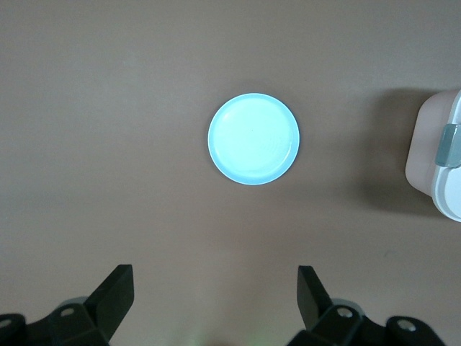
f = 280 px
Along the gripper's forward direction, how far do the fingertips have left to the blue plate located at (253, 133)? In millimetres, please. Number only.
426
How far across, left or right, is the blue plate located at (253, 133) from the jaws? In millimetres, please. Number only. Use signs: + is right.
53
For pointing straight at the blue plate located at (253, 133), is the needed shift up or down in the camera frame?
up
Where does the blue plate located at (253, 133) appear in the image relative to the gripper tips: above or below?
above
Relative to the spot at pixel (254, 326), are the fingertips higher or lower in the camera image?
higher
